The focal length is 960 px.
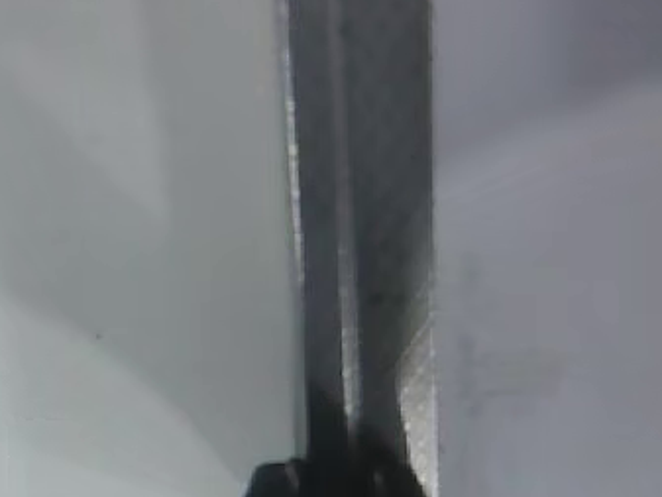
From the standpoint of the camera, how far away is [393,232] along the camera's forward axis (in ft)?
0.39

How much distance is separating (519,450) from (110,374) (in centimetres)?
5.5

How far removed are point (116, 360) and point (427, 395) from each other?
0.04m

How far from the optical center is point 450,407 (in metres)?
0.13

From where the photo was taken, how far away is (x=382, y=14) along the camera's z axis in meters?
0.11

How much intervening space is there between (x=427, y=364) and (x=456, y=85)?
0.04m

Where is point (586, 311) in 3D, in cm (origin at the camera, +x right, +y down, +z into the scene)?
(3.3, 0.8, 12.6)

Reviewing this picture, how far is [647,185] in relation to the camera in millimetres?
122

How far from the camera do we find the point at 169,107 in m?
0.12

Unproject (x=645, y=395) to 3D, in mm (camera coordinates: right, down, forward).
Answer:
(42, 20, 130)

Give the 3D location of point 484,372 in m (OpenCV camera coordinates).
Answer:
(0.020, 0.016, 0.127)

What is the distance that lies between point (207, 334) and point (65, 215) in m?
0.02

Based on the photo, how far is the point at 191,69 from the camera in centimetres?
11.5

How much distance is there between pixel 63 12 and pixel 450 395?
0.222 ft

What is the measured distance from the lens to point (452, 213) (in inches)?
4.77

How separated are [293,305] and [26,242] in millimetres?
34

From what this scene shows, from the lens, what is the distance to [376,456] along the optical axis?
0.406 feet

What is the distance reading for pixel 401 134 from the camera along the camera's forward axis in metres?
0.12
